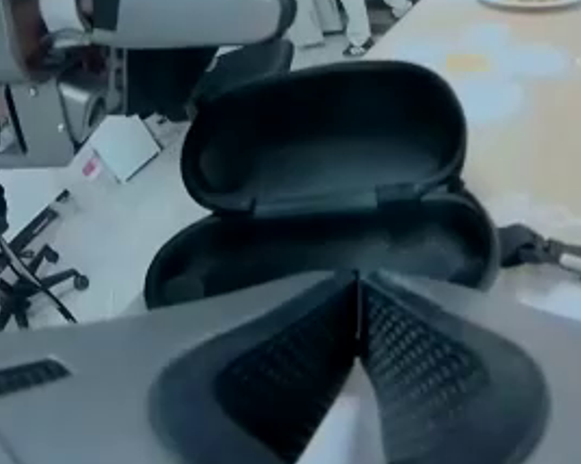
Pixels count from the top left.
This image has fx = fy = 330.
Distance between the point at (473, 129) and the point at (404, 155) please
Measure in cm.
7.0 centimeters
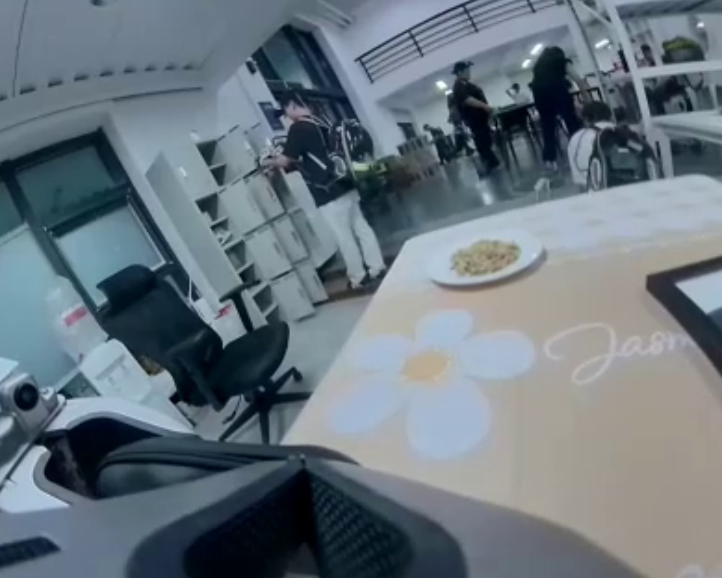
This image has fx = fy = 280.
Distance between the point at (205, 315) and the point at (468, 123) please
Measure in cm.
388.2 centimeters
